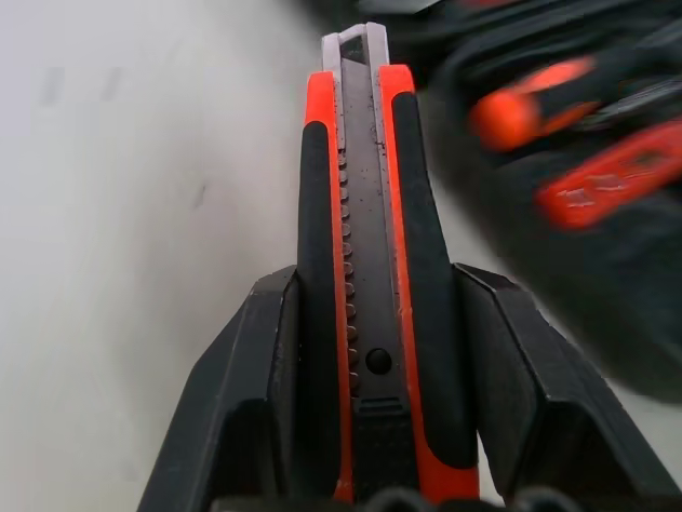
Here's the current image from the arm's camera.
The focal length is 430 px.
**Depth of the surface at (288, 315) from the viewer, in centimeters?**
7.8cm

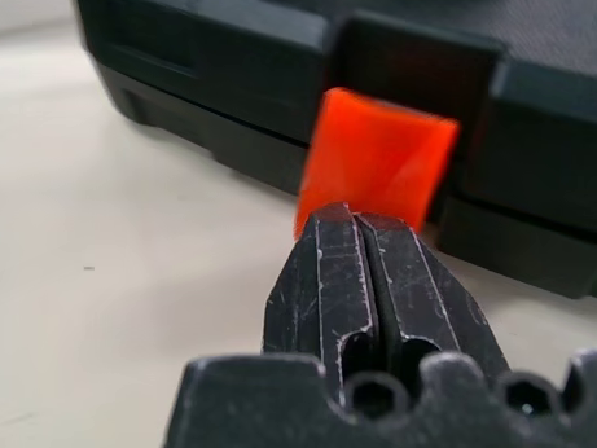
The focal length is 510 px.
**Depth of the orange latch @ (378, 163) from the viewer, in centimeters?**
11.3cm

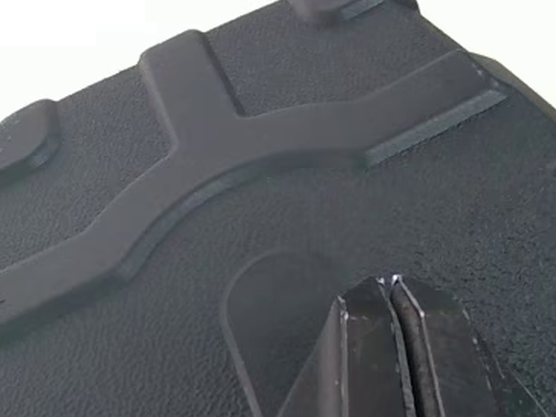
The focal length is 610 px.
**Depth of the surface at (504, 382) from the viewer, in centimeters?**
6.5cm

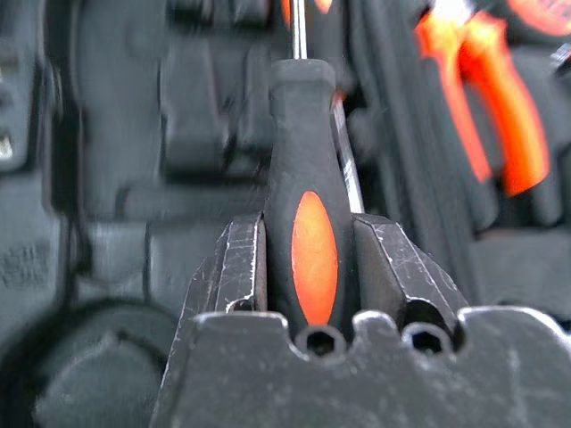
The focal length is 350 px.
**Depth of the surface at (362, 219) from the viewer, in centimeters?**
8.7cm

